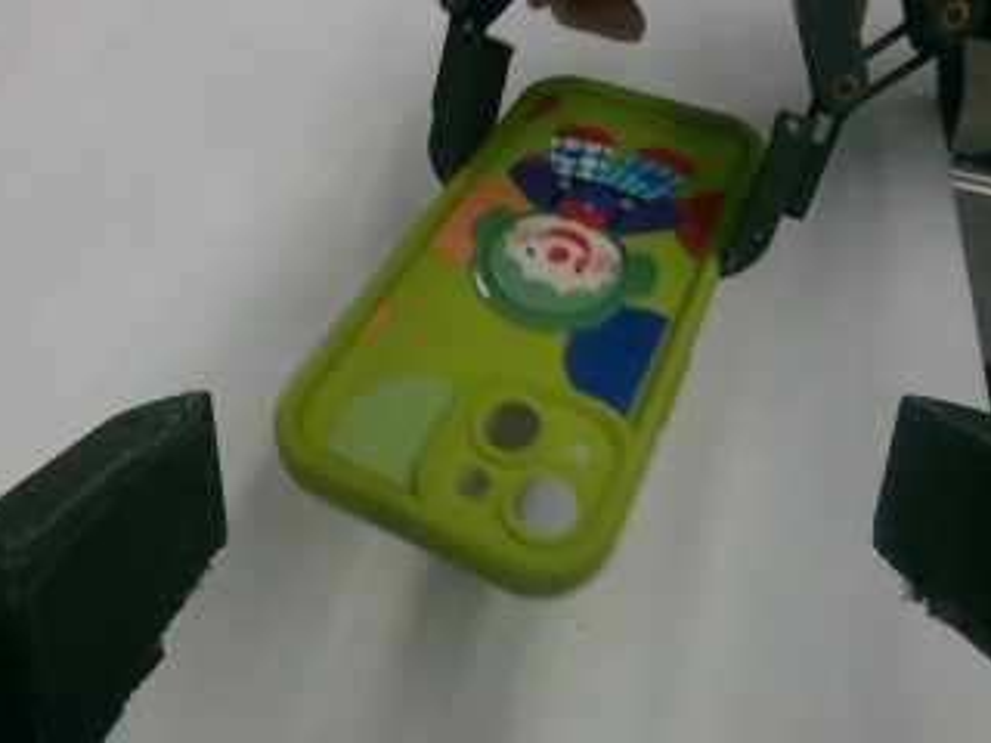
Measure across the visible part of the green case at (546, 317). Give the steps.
Real span ≈ 7.5 cm
Opposite edges: (397, 247), (680, 381)
Apparent span = √((680 − 397)² + (381 − 247)²) = 313 px
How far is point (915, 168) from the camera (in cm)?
30.2
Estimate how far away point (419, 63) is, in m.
0.325
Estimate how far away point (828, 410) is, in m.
0.236
